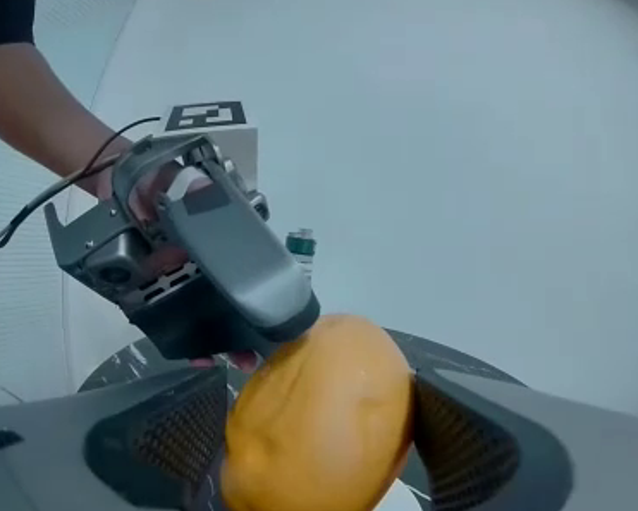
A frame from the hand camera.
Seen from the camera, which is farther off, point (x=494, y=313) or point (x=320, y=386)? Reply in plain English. Point (x=494, y=313) sits farther back.
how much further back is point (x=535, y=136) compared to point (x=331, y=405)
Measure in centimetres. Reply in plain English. Approximately 71.0 cm.
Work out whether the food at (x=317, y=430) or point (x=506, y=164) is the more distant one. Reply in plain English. The farther one is point (x=506, y=164).
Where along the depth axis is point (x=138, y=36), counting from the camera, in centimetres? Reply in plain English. Somewhere near 87.9 cm.
